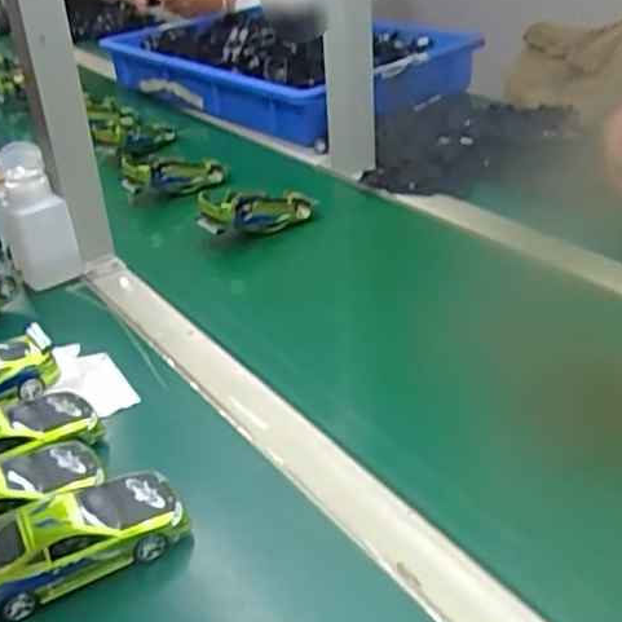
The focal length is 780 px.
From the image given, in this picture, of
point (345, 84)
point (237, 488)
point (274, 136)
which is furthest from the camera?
point (274, 136)

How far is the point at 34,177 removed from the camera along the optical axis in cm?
70.1

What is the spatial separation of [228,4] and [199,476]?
1.277 meters

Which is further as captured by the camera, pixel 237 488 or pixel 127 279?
pixel 127 279

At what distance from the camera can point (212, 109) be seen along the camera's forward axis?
3.780 ft

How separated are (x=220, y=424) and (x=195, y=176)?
17.82 inches

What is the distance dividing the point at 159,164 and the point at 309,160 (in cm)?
19.1

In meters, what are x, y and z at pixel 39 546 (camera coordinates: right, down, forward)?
(-0.147, 0.128, 0.418)

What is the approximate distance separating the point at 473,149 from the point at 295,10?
624 millimetres

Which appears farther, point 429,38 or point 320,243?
point 429,38

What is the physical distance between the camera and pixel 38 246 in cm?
74.1

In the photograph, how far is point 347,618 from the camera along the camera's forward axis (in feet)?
1.353

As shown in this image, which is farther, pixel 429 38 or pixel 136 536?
pixel 429 38

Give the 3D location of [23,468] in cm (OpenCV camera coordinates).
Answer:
(-18.3, 10.1, 49.1)

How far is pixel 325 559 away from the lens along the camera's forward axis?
44.6 cm

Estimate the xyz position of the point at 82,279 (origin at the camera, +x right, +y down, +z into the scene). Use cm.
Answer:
(-22.1, -3.0, 74.4)

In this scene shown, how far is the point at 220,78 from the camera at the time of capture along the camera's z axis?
110.1 cm

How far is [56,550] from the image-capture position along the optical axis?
421mm

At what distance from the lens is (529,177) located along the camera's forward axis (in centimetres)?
84.8

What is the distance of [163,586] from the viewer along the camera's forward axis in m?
0.448

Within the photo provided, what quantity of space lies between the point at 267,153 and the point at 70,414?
57.3cm

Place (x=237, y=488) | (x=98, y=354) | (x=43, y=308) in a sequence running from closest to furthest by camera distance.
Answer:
(x=237, y=488), (x=98, y=354), (x=43, y=308)

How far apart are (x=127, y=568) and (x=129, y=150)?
0.707 m
